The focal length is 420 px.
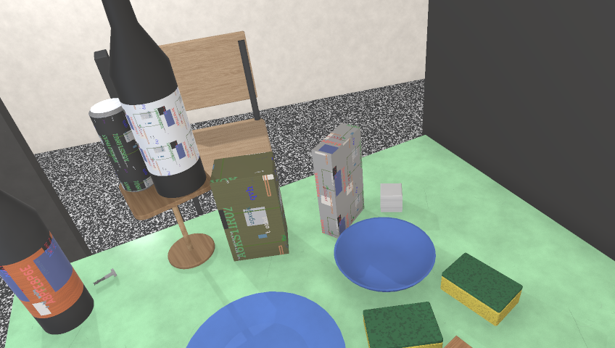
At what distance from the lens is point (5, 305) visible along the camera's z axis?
1776 mm

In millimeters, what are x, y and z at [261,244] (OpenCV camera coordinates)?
(-75, 115, 685)

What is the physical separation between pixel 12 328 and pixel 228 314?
34.2 cm

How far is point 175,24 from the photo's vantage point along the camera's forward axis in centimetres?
258.0

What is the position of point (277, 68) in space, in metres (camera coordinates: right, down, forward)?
(-0.205, -0.720, 2.861)

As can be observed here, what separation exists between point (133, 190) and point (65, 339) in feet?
0.78

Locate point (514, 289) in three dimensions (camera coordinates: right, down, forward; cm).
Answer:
(27.3, 15.3, 55.4)

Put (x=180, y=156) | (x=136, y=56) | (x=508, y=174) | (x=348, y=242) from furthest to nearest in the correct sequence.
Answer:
(x=508, y=174), (x=348, y=242), (x=180, y=156), (x=136, y=56)

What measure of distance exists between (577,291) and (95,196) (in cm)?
237.8

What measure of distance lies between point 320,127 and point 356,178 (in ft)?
6.62

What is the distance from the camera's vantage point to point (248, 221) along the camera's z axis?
65.4cm

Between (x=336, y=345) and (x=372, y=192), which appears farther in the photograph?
(x=372, y=192)

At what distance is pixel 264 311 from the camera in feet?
1.98

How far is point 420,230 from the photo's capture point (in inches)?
26.16

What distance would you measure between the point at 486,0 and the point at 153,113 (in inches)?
21.30

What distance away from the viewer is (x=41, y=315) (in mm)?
596

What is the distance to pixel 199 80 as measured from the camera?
1746 millimetres

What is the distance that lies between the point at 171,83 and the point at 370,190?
1.416 feet

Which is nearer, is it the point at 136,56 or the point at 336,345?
the point at 136,56

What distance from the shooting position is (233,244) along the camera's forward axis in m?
0.68

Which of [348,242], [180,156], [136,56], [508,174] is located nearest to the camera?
[136,56]

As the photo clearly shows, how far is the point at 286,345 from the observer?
1.840 feet

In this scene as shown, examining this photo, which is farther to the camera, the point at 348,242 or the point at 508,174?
the point at 508,174
